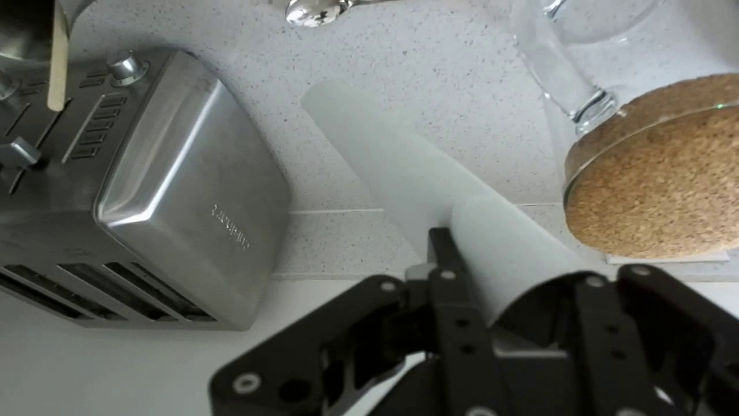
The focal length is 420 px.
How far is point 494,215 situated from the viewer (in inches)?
5.96

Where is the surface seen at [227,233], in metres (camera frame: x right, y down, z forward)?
(-0.146, 0.024, 0.426)

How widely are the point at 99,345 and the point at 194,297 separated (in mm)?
291

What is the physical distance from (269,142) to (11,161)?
241 millimetres

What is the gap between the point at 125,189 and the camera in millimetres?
319

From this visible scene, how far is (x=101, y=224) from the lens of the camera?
30.7cm

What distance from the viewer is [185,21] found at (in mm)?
386

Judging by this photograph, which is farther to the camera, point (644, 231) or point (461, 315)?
point (644, 231)

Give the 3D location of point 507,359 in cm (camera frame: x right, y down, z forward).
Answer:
(3.0, 3.3, 9.3)

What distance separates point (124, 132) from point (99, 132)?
0.088 ft

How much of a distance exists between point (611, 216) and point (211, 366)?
49.4 centimetres

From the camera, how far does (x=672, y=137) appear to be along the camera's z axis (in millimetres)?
178

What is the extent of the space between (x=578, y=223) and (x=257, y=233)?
355 millimetres

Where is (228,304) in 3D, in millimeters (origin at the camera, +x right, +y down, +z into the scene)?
(-150, 99, 443)

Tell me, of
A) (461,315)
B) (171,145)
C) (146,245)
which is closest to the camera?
(461,315)

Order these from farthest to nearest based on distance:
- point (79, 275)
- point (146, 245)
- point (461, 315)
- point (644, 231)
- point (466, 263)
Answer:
point (79, 275), point (146, 245), point (644, 231), point (466, 263), point (461, 315)

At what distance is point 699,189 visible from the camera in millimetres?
194

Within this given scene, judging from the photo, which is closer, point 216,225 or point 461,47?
point 461,47

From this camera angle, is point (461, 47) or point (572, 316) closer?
point (572, 316)

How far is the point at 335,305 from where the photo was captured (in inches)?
4.34

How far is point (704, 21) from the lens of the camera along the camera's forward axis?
1.104 feet

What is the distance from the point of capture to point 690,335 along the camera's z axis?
0.324ft

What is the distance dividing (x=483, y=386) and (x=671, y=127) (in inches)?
6.34
